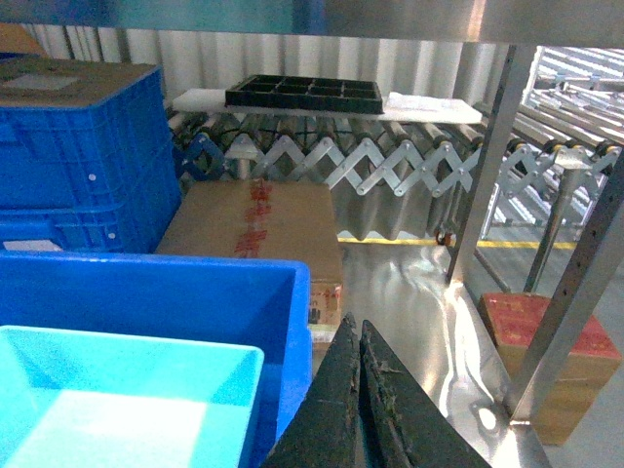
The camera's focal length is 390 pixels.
Is distance camera to the shiny floor @ (x=409, y=292) smaller than 180 cm?
a: Yes
b: No
-> a
Pixel (x=414, y=436) or pixel (x=359, y=182): which one is nearer the camera?
a: pixel (x=359, y=182)
b: pixel (x=414, y=436)
-> b
Is it more than 87 cm from the camera to pixel (x=55, y=114)?
a: No
b: Yes
-> a
camera to pixel (x=390, y=403) distance pls
a: 7.1 cm
b: 13.6 cm
c: 49.8 cm
d: 26.0 cm
-> a
Work out how far pixel (x=275, y=228) is from the camera's viewpoint.
a: 89.0 cm
b: 58.2 cm
-> a
Depth of pixel (x=544, y=186) from the viewer?
a: 115.6 cm
b: 78.5 cm
-> a
distance camera pixel (x=289, y=449)
a: 1.8 cm
b: 0.9 cm
c: 6.1 cm
d: 3.3 cm
-> c
how far apart the shiny floor @ (x=409, y=292) and pixel (x=544, y=186)
a: 117.8 cm
b: 26.0 cm
c: 55.3 cm
d: 250.9 cm
-> c
